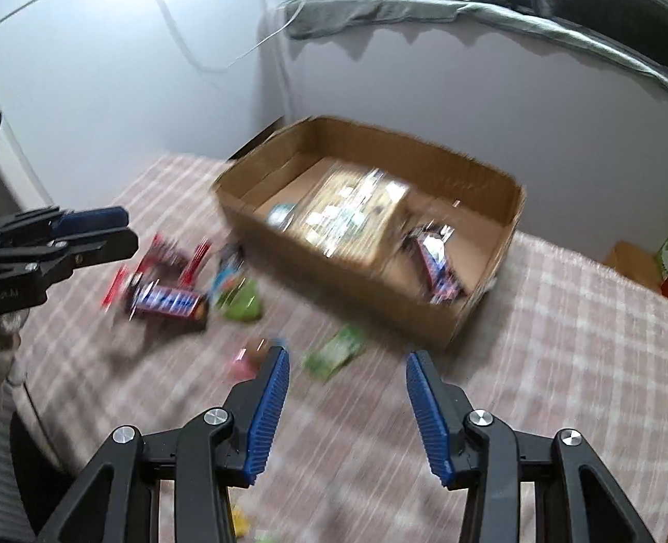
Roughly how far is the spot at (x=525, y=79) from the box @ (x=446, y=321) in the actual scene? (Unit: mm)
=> 578
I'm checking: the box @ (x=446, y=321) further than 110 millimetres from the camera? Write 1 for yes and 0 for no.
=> 1
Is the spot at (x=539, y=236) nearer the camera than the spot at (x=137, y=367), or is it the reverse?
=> spot at (x=137, y=367)
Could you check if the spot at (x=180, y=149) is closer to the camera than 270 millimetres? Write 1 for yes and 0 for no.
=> 0
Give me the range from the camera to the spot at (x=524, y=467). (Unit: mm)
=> 59
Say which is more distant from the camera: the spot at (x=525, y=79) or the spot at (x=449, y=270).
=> spot at (x=525, y=79)
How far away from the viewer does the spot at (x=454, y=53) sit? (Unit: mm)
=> 494
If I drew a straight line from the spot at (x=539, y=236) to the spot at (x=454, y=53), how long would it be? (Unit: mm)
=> 503
